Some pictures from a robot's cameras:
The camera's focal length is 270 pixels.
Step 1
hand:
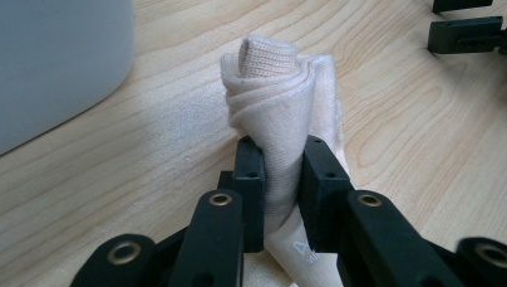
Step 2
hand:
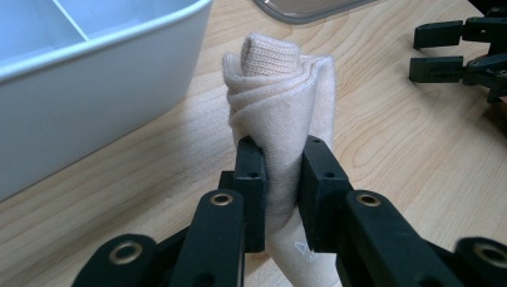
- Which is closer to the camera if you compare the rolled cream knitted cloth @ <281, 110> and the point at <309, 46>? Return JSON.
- {"answer": "rolled cream knitted cloth @ <281, 110>"}
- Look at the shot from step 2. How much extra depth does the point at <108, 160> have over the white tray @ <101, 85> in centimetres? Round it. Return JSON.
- {"answer_cm": 5}
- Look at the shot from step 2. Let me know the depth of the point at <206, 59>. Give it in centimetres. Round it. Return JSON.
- {"answer_cm": 19}
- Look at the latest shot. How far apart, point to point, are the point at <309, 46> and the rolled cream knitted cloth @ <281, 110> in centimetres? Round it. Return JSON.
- {"answer_cm": 17}
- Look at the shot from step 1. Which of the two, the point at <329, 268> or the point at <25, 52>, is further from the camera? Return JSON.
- {"answer": "point at <329, 268>"}
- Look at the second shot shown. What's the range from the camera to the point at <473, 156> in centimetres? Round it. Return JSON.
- {"answer_cm": 24}
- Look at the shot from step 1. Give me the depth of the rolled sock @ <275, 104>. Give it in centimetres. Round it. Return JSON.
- {"answer_cm": 8}
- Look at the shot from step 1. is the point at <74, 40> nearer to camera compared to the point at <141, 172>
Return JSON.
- {"answer": true}
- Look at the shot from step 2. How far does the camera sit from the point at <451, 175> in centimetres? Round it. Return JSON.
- {"answer_cm": 22}
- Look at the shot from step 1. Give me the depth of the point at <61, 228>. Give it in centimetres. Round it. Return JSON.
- {"answer_cm": 10}
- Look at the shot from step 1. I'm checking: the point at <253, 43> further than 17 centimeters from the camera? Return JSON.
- {"answer": false}
